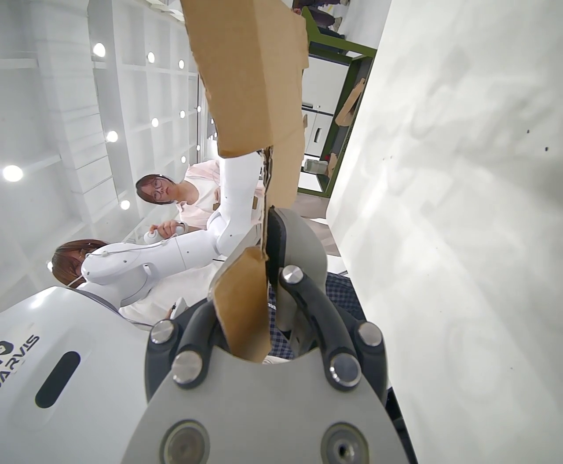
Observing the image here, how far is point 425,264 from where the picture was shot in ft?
0.847

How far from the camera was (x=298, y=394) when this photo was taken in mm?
53

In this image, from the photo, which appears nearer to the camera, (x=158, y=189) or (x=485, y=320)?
(x=485, y=320)

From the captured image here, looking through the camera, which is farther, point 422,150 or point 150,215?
point 150,215

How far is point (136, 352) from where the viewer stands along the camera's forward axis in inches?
12.64

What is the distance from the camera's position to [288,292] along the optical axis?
0.085 metres

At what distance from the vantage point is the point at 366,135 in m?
0.471

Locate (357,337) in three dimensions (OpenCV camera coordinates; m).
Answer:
(0.028, 0.039, 0.069)

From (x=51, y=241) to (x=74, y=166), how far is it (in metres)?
1.312

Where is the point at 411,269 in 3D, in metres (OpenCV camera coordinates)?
(0.190, 0.063, 0.281)

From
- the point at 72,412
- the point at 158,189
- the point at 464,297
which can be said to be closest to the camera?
the point at 464,297

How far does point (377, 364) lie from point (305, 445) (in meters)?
0.031

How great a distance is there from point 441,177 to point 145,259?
1.877 ft

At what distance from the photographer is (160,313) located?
72.1cm

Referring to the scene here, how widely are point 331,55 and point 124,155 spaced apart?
15.592 ft

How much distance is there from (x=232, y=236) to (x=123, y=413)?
1.173 ft

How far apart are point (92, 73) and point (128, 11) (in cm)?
155.4

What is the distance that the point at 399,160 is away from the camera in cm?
34.2

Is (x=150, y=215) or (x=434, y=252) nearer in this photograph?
(x=434, y=252)

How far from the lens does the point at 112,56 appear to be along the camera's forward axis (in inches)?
140.38

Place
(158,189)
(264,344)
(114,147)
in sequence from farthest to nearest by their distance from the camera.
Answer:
(114,147)
(158,189)
(264,344)

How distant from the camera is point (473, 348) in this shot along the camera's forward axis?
0.179 metres

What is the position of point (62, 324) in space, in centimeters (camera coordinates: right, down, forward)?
(-30.8, 14.8, 28.7)
